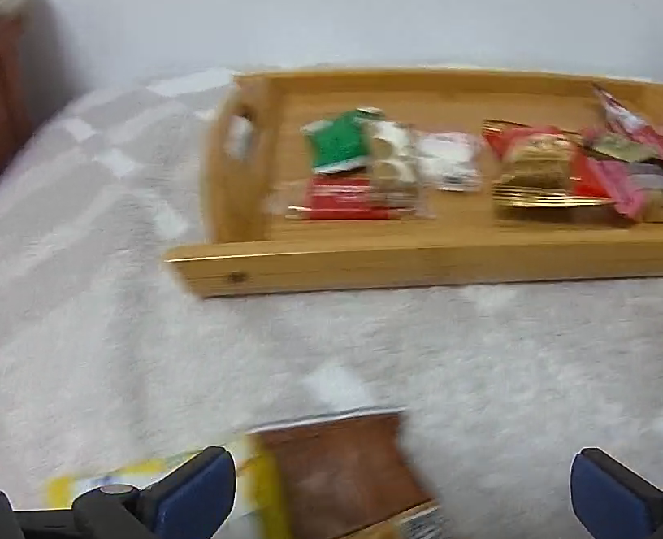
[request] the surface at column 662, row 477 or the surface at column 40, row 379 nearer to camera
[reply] The surface at column 662, row 477
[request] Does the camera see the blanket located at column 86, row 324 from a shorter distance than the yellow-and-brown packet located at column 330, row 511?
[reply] Nope
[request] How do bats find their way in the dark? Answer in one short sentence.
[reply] Many bats use echolocation, making sounds and listening for the echoes.
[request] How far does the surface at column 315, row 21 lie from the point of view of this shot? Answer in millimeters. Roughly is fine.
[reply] About 630 millimeters
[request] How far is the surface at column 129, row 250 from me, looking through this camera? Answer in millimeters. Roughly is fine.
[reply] About 326 millimeters
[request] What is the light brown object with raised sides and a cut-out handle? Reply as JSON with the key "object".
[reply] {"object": "wooden tray"}
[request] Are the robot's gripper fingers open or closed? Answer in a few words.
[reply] Open, spread apart
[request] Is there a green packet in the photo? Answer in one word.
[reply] Yes
